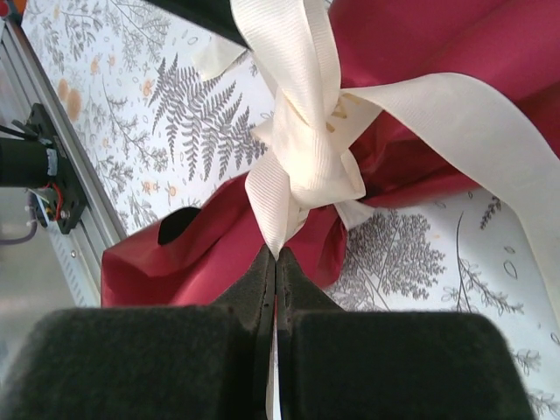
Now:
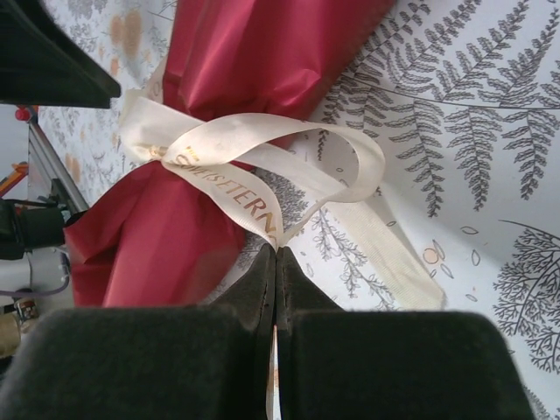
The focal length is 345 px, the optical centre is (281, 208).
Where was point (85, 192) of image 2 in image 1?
[84, 138]
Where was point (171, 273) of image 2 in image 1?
hidden
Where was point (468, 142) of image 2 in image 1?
out of view
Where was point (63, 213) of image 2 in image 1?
[48, 151]
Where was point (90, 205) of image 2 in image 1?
[88, 153]
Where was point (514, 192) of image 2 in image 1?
out of view
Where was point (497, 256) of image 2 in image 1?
out of view
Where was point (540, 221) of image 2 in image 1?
out of view
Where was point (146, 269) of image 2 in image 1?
hidden
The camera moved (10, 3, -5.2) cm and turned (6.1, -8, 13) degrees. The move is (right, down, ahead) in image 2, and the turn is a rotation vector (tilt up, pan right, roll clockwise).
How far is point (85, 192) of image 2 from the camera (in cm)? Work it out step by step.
In image 1: (84, 138)
Lens distortion: small
Corrected for the turn = (84, 138) rotated by (-6.1, 8, -13) degrees = (139, 216)
Shift in x = 139 - 85 = 54 px
Pixels from centre = 139 - 281 = -142 px
Depth = (focal length * move right - pixels from centre * move ahead) / shift = (345 * 10 - (-142) * (-5.2)) / 54 = (3450 - 738.4) / 54 = 2711.6 / 54 = 50.2 cm
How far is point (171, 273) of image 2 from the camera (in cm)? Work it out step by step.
In image 1: hidden, so can't triangulate
Estimated depth ≈ 21.7 cm
